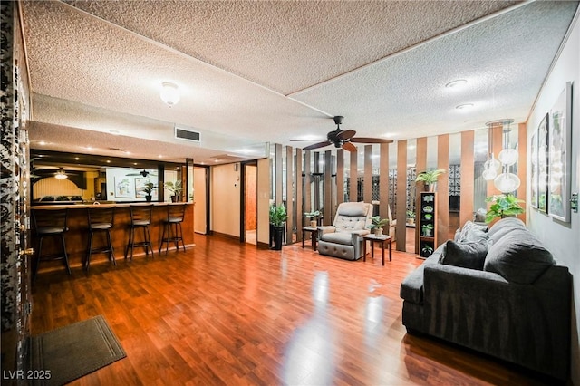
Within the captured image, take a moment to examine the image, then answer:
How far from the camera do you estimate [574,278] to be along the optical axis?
5.41ft

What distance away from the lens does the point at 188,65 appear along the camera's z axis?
90.8 inches

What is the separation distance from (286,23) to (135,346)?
2.89 meters

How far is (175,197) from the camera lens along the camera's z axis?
20.0 feet

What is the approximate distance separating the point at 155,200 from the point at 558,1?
8.02 meters

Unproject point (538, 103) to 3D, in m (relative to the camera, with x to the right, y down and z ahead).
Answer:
(3.07, -1.10, 2.98)

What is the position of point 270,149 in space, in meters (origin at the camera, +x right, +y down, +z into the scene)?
(-0.48, -1.09, 6.00)

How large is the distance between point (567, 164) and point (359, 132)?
3438mm

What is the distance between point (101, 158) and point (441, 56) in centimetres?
701

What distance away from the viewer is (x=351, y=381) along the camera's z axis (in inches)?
67.3

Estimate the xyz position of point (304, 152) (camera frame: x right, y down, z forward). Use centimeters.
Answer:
(42, -114, 680)

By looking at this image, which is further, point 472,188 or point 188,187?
point 188,187

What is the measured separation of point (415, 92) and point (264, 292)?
3.16 meters

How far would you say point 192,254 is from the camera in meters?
5.17

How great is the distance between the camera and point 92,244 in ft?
14.3

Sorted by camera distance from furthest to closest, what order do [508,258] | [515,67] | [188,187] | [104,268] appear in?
[188,187] > [104,268] > [515,67] > [508,258]

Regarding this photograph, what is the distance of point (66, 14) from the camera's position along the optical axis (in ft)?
5.42

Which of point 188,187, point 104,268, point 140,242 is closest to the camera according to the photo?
point 104,268

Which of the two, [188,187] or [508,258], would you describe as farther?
[188,187]

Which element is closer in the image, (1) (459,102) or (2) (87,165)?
(1) (459,102)

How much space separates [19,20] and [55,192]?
5.50 metres

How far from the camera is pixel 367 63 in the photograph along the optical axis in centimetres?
226

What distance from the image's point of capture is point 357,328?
2365 mm
